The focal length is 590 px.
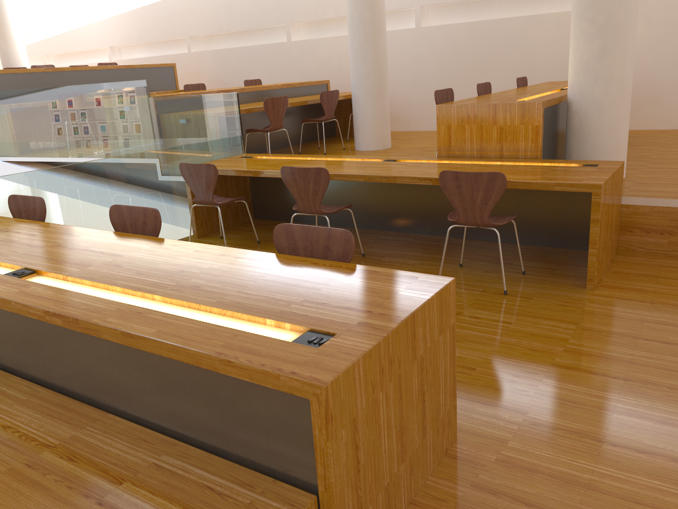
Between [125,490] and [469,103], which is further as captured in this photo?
[469,103]

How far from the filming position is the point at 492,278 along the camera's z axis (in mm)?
3589

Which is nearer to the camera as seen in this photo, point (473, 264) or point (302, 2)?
point (473, 264)

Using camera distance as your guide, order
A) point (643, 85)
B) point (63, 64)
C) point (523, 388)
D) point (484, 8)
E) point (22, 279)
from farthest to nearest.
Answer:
point (63, 64), point (484, 8), point (643, 85), point (523, 388), point (22, 279)

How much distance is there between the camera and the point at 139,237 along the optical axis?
269 cm

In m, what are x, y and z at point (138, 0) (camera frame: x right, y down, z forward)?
(-3.69, -4.65, 10.78)

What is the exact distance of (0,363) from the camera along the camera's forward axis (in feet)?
7.27

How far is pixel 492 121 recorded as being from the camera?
411cm

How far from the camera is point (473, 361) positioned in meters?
2.61

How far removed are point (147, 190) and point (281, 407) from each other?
3620 millimetres

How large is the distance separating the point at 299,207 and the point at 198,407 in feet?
8.03

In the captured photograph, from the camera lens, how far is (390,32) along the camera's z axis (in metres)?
8.19

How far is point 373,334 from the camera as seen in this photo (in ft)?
5.06

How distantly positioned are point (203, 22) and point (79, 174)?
667 centimetres

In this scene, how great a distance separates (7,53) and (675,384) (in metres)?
11.2

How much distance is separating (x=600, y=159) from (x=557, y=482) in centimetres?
300

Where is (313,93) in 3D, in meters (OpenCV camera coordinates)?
(-0.35, -2.21, 8.05)

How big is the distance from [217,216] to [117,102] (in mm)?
1914

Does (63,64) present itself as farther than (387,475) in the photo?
Yes

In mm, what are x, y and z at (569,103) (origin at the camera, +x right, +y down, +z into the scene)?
(1683, -1102, 4294)

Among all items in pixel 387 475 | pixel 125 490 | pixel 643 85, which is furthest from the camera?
pixel 643 85

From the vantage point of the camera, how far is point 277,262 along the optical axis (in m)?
2.19

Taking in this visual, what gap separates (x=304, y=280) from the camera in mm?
1977
